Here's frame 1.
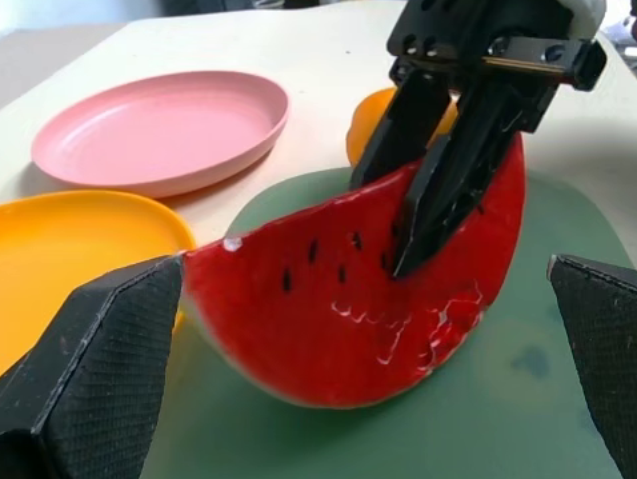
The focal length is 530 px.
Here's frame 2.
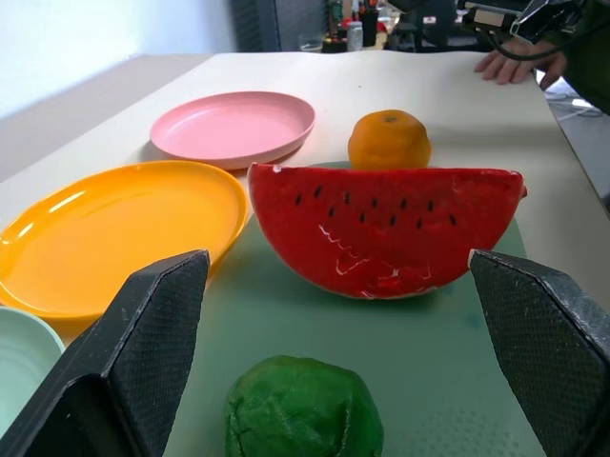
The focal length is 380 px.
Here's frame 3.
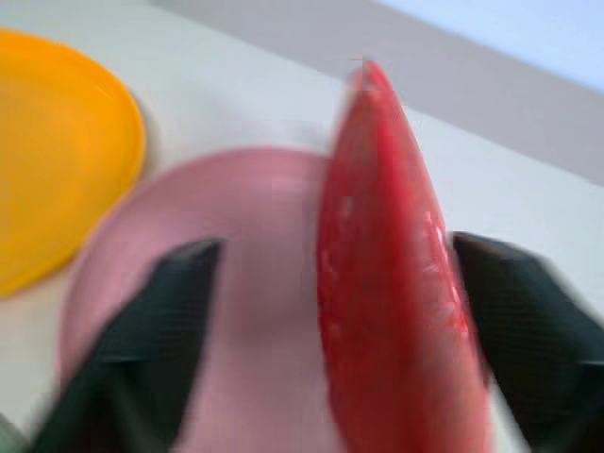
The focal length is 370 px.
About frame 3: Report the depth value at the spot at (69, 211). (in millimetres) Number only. 213
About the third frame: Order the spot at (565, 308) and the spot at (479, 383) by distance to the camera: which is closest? spot at (565, 308)
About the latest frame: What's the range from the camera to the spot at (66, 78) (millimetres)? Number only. 267
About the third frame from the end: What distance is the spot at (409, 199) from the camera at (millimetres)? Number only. 172
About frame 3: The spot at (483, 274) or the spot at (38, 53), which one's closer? spot at (483, 274)
